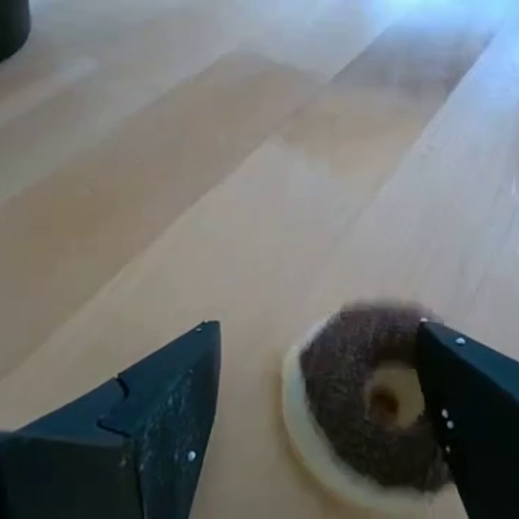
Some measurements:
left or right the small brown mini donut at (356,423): right
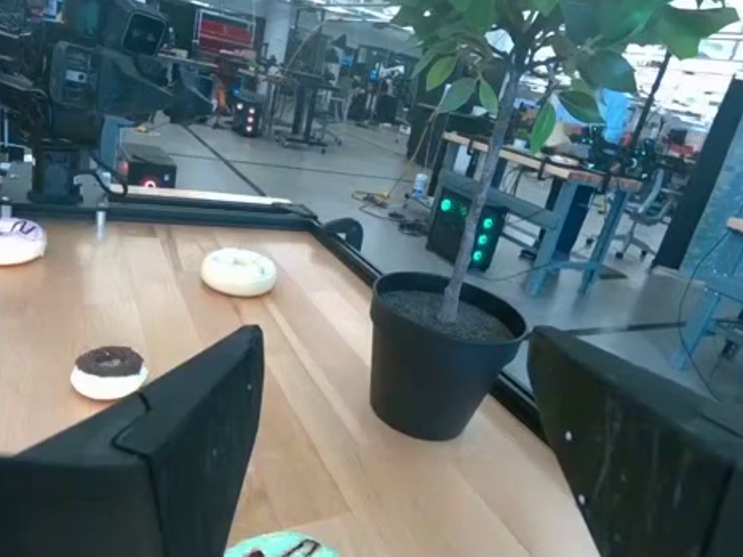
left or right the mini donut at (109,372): left
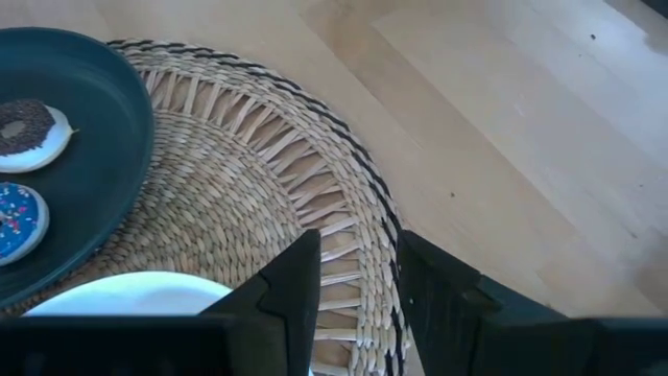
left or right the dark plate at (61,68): left
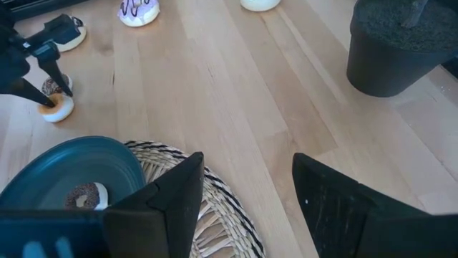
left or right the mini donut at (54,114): left
